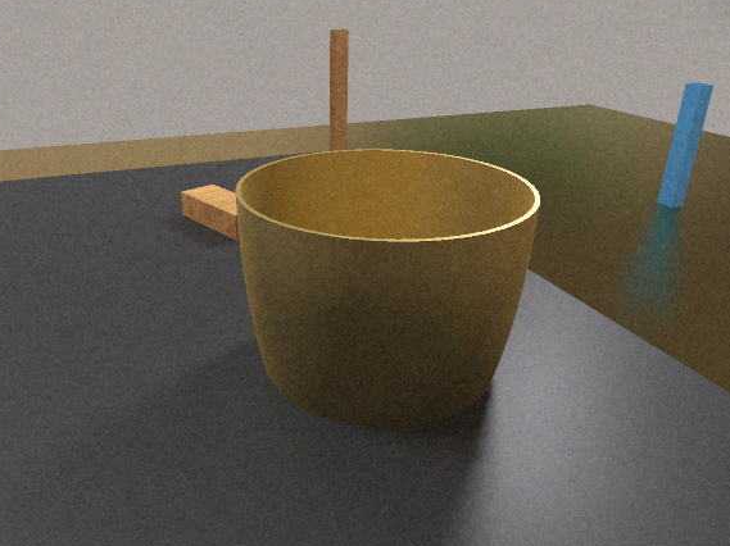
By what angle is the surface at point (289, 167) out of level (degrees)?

89°

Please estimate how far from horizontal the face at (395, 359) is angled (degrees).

83°

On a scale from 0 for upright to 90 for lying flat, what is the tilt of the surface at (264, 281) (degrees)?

4°

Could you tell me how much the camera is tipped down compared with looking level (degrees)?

25°

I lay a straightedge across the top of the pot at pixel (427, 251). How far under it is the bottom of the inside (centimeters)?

12.6 centimeters

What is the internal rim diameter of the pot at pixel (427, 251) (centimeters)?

18.8 centimeters

